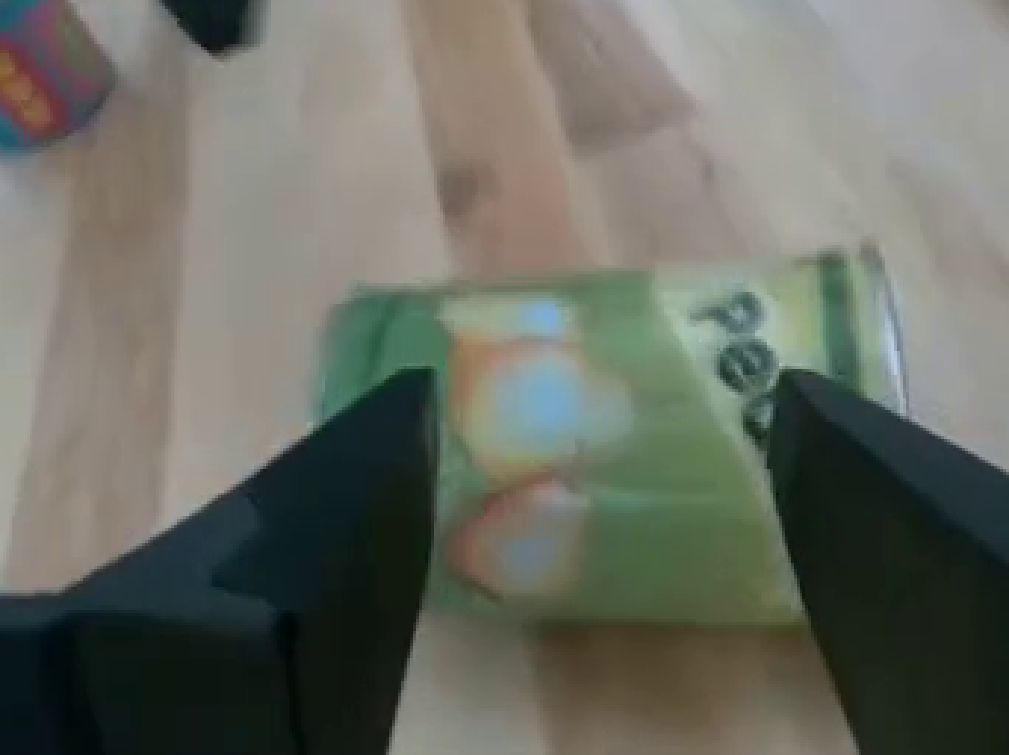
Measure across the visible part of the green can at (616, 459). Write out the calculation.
Physical size ≈ 6.2 cm
Endpoints: (599, 276), (631, 619)
Apparent size = √((631 − 599)² + (619 − 276)²) = 344 px
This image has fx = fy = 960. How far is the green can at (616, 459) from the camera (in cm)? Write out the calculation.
Depth = focal length × physical size ÷ apparent size = 960 × 6.2 ÷ 344 = 17.3 cm
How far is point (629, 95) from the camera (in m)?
0.31
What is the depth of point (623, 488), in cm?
16.3
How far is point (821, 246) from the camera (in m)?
0.25
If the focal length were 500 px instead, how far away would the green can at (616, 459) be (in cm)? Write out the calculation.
Depth = focal length × physical size ÷ apparent size = 500 × 6.2 ÷ 344 = 9.0 cm
